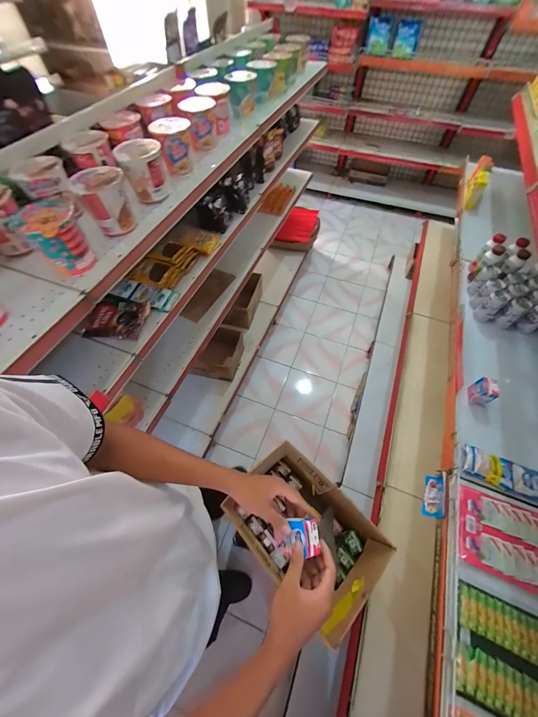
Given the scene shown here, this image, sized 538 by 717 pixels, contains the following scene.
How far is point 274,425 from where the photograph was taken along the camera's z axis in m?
1.527

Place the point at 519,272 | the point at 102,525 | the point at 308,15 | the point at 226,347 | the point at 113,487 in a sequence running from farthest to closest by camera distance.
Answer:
the point at 308,15, the point at 226,347, the point at 519,272, the point at 113,487, the point at 102,525

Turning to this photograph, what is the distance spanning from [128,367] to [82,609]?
598 millimetres

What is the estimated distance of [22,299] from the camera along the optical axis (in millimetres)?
537

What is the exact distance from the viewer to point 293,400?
5.281ft

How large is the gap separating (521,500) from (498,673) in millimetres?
328

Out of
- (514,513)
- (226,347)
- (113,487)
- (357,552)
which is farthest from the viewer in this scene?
(226,347)

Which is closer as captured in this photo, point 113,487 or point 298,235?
point 113,487

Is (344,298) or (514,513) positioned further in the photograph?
(344,298)

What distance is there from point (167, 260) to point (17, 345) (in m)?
0.494

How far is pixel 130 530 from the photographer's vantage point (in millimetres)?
307

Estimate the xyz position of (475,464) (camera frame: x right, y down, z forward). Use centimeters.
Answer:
(50.4, 25.9, 65.7)

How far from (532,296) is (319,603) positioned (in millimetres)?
1050

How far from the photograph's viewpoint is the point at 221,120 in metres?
0.876

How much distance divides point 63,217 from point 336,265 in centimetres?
217.7

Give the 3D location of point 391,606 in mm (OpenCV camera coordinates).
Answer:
(387, 786, 853)

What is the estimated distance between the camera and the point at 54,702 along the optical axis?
7.23 inches

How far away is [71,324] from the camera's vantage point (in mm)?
524

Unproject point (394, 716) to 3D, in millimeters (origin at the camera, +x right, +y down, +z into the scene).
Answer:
(327, 931, 700)

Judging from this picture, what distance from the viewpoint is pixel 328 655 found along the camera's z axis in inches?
38.11

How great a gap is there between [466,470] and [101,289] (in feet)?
3.093

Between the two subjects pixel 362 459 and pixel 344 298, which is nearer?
pixel 362 459

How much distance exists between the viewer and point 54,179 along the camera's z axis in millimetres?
599
